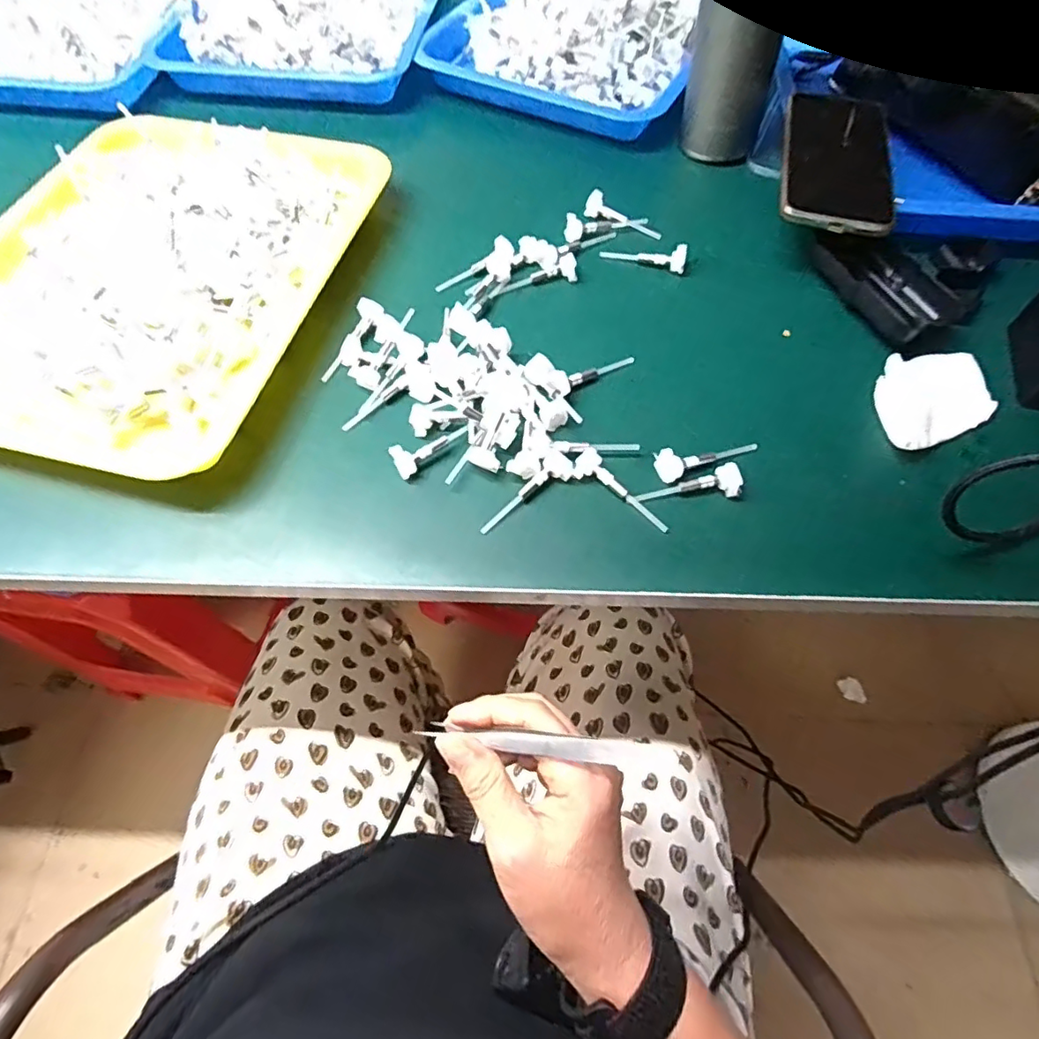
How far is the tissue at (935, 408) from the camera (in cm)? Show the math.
Opposite edges: (873, 403), (998, 403)
Physical span across the line of sight ≈ 7.9 cm
Span in the image = 998 − 873 = 125 px
Focal length ≈ 560 px
Distance = focal length × physical span / span in the image = 560 × 7.9 / 125 = 35.4 cm
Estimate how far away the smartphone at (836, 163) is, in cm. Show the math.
Opposite edges: (836, 95), (836, 233)
Physical span across the line of sight ≈ 10.4 cm
Span in the image = 233 − 95 = 138 px
Distance = focal length × physical span / span in the image = 560 × 10.4 / 138 = 42.2 cm
